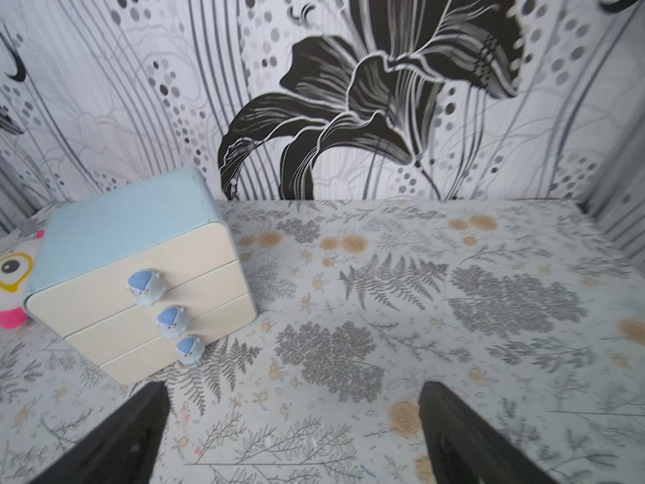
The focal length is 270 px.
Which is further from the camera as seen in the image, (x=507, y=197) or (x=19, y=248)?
(x=507, y=197)

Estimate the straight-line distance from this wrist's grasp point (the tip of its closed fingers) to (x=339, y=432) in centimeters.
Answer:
21.8

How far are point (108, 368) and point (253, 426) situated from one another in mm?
167

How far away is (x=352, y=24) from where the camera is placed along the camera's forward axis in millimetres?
394

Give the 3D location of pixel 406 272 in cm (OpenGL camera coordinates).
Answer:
(12.0, -4.1, -41.2)

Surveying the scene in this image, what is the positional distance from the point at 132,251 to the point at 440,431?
24.6cm

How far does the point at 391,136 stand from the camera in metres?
0.49

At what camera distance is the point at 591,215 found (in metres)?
0.50

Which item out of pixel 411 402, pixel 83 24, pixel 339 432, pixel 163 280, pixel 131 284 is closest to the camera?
pixel 131 284

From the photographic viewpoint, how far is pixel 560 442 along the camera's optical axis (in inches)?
10.61

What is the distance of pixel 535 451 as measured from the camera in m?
0.26

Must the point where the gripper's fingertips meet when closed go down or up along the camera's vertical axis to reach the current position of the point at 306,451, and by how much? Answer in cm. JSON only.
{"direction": "down", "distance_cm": 13.7}

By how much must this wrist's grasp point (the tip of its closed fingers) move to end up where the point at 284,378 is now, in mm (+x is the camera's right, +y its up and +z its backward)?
(-35, -95, -214)

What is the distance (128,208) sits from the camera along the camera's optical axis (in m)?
0.27

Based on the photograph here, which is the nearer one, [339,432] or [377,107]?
[339,432]

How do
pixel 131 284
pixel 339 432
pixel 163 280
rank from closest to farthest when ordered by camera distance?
pixel 131 284 < pixel 163 280 < pixel 339 432

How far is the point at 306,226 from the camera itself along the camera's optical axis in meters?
0.49

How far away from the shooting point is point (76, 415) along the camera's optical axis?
0.28m

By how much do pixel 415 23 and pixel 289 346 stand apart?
0.44 meters

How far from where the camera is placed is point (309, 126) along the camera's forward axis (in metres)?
0.48

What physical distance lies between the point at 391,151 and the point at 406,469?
42.5cm

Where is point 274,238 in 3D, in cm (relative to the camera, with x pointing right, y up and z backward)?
(-8.7, 0.5, -47.4)

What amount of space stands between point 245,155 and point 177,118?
5.39 inches

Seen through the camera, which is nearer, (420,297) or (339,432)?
(339,432)

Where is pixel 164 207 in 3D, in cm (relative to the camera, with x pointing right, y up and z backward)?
(-16.3, 3.3, -26.3)

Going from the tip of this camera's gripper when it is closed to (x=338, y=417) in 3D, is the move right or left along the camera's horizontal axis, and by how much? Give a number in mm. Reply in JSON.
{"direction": "right", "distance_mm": 25}

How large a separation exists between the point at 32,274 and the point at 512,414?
0.46 metres
